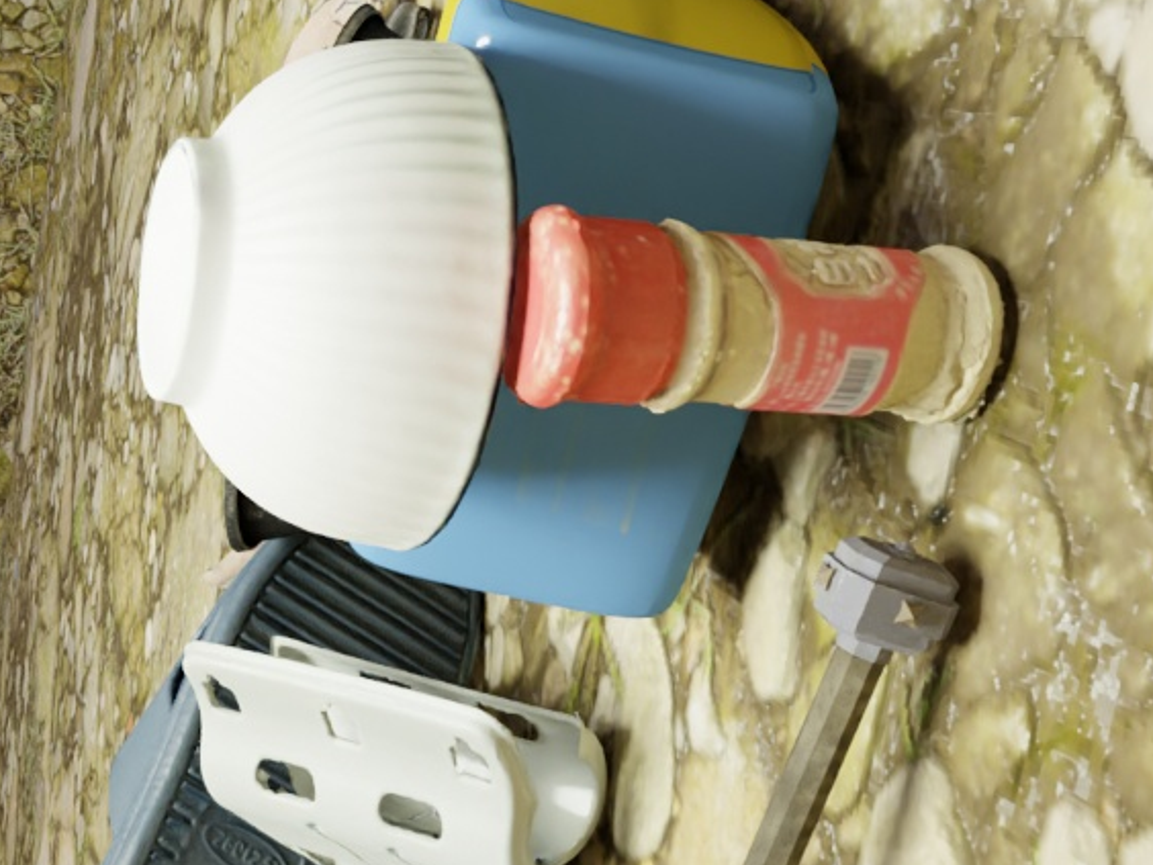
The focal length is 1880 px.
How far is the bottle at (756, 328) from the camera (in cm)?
40.5
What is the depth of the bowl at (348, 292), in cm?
42.6
